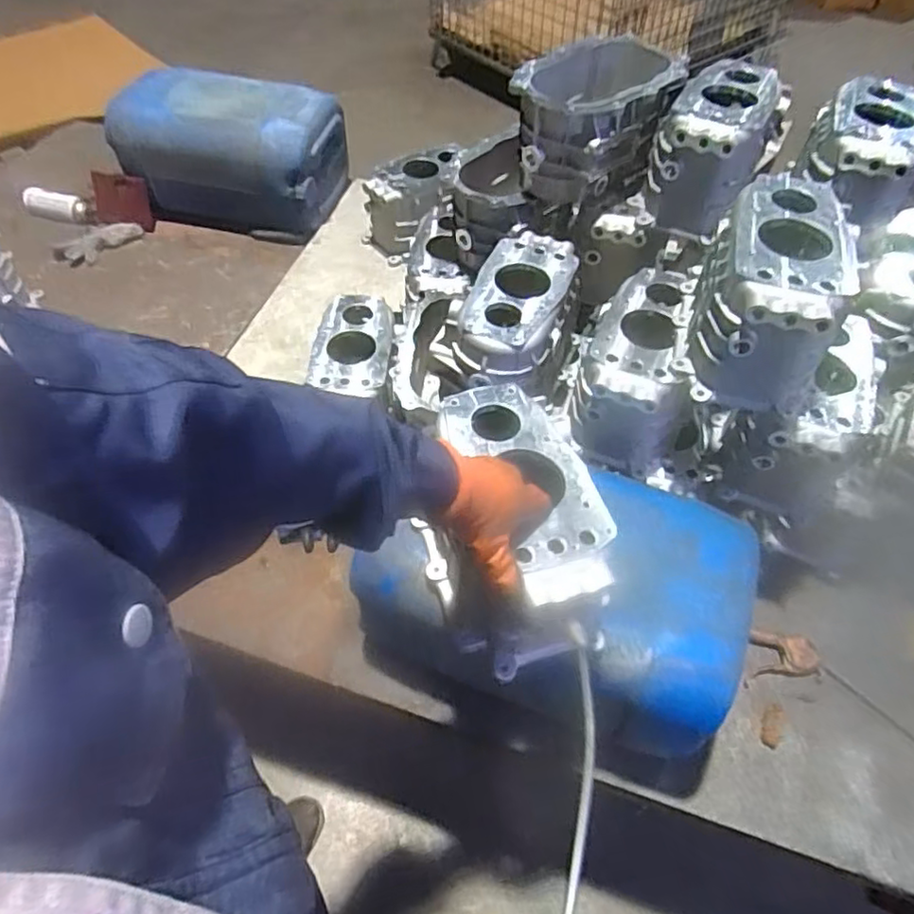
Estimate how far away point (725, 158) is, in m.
0.872
